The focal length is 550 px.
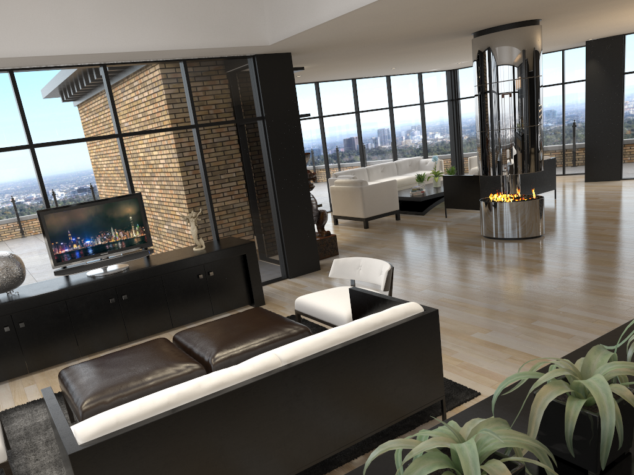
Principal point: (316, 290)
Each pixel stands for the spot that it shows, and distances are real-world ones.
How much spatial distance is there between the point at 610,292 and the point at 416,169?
8261 millimetres

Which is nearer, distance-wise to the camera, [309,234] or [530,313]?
[530,313]

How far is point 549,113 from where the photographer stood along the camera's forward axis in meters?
12.5

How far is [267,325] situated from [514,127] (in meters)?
4.79

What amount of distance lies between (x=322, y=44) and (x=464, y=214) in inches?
181

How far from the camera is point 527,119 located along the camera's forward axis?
6983 mm

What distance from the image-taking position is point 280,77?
6.57 metres

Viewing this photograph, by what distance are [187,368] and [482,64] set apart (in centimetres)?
575

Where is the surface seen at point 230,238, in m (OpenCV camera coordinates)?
(-1.01, -0.60, 6.36)

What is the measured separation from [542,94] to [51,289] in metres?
6.19

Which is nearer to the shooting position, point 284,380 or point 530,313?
point 284,380

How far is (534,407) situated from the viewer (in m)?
1.16

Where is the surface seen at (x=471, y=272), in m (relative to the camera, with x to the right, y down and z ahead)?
(1.79, -0.20, 6.33)

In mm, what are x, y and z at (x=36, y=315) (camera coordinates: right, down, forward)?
(-2558, 231, 4991)

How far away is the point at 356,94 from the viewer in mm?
11991

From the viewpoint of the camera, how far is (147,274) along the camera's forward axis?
5.40 meters

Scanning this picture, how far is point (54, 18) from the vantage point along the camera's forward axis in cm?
472

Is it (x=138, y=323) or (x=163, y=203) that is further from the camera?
(x=163, y=203)

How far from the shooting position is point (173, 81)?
19.7ft

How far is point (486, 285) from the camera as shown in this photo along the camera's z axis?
5.81 metres

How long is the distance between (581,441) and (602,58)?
11664 millimetres

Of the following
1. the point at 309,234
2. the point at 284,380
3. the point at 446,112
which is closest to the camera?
the point at 284,380

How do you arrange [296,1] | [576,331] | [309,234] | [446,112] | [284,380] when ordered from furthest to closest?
[446,112], [309,234], [296,1], [576,331], [284,380]
